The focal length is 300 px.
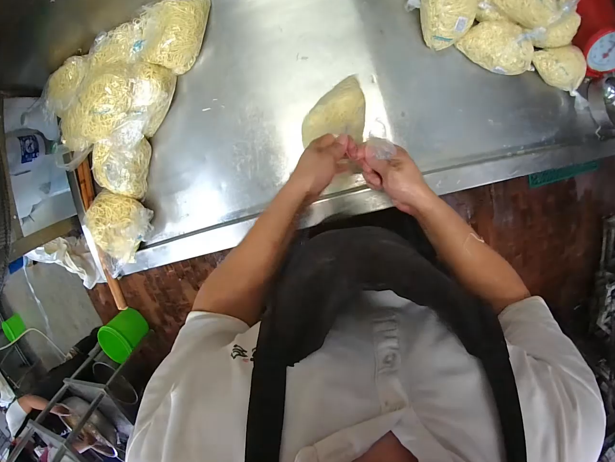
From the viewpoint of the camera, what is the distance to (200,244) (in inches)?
26.63

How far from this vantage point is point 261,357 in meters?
0.227

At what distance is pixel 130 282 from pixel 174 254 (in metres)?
1.172

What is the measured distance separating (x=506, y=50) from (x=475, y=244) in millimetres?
454

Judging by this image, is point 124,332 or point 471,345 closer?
point 471,345

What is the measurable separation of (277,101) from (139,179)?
0.370 metres

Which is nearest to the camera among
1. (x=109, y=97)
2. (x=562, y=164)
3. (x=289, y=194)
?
(x=289, y=194)

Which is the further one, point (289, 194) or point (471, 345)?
point (289, 194)

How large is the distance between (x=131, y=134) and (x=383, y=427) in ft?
2.161

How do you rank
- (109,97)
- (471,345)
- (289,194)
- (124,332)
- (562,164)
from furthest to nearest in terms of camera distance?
(124,332) > (562,164) > (109,97) > (289,194) > (471,345)

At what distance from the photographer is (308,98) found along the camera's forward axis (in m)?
0.578

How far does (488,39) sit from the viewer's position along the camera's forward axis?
0.447m

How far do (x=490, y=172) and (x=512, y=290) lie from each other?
34.7 cm

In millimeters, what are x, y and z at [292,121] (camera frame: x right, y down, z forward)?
(-34, -230, 594)

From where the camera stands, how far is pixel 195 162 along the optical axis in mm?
651

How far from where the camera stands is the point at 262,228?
0.414m

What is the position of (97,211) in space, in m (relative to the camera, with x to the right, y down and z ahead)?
(-0.517, -0.045, 0.589)

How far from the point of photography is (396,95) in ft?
1.843

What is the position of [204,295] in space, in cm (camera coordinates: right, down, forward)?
(-14.3, 8.8, 38.4)

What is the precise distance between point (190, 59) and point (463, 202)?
1.434m

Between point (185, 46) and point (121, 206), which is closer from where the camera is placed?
point (185, 46)

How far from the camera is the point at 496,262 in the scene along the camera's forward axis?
0.362 meters

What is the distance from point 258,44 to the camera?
1.805 feet
